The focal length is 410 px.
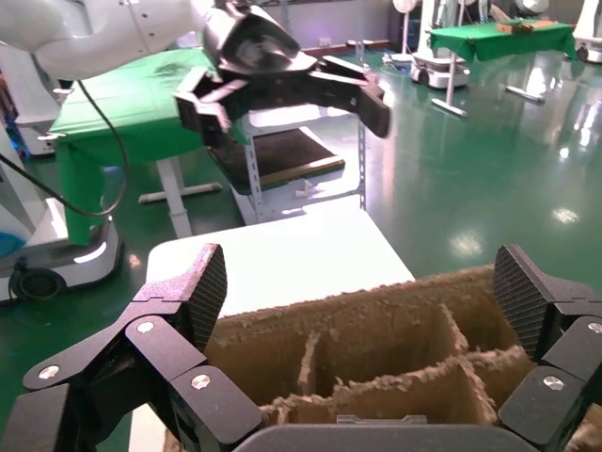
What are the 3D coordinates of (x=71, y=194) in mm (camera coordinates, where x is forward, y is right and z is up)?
(1371, -735, 101)

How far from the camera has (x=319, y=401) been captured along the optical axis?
0.411 metres

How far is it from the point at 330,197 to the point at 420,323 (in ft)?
4.454

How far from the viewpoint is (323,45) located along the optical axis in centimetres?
638.2

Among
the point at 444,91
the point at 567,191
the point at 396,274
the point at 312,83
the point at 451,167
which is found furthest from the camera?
the point at 444,91

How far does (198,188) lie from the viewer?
2747mm

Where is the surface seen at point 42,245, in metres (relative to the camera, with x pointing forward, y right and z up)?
(1.824, -1.096, -0.083)

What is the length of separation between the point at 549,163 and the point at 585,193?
1.493 feet

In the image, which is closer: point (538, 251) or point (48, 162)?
point (538, 251)

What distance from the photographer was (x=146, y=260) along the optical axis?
2.155m

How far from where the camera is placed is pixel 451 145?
317.8cm

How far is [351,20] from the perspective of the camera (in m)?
6.256

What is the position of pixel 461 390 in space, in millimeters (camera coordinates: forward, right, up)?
(430, 175, -179)

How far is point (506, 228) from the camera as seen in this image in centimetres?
217.4

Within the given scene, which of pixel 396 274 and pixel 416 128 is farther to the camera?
pixel 416 128

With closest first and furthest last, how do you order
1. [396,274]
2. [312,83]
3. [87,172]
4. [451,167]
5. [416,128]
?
[312,83] < [396,274] < [87,172] < [451,167] < [416,128]

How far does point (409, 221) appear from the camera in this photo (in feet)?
7.578

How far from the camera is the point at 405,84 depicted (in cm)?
475.8

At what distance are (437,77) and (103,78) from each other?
12.354ft

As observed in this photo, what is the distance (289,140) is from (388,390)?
6.405 ft

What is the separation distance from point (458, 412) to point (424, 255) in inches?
65.40

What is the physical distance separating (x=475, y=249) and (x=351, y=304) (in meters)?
1.767
